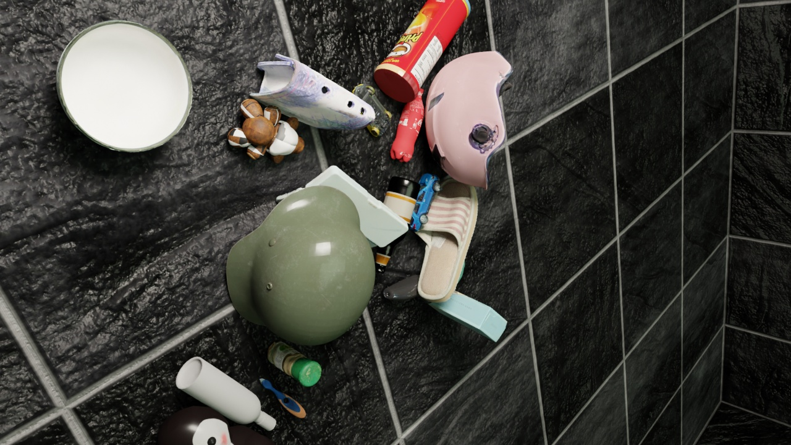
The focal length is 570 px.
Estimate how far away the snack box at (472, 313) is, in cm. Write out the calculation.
Opposite edges: (430, 302), (499, 338)
True size ≈ 16.1 cm
Size in the image = sqrt((499 - 430)^2 + (338 - 302)^2) = 78 px
Depth = focal length * true size / size in the image = 570 * 16.1 / 78 = 117.7 cm
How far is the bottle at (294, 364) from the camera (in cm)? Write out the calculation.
Opposite edges: (269, 347), (319, 380)
True size ≈ 9.9 cm
Size in the image = sqrt((319 - 269)^2 + (380 - 347)^2) = 60 px
Depth = focal length * true size / size in the image = 570 * 9.9 / 60 = 94.0 cm
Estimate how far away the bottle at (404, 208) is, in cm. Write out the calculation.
Opposite edges: (406, 178), (378, 271)
True size ≈ 18.4 cm
Size in the image = sqrt((406 - 378)^2 + (271 - 178)^2) = 97 px
Depth = focal length * true size / size in the image = 570 * 18.4 / 97 = 108.1 cm
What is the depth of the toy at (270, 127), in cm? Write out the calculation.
Opposite edges: (242, 122), (303, 149)
True size ≈ 10.1 cm
Size in the image = sqrt((303 - 242)^2 + (149 - 122)^2) = 67 px
Depth = focal length * true size / size in the image = 570 * 10.1 / 67 = 85.9 cm
